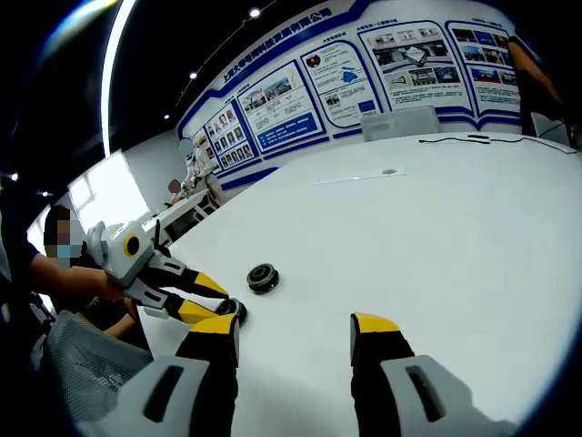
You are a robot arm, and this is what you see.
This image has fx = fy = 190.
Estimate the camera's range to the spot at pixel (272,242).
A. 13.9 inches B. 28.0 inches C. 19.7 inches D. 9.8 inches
A.
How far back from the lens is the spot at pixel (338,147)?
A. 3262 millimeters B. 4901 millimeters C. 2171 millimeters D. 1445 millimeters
C.
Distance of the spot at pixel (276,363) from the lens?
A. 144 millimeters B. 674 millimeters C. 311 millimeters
A.
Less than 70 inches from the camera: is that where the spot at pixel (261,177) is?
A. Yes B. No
B.
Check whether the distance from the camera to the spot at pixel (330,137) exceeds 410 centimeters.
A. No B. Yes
A.
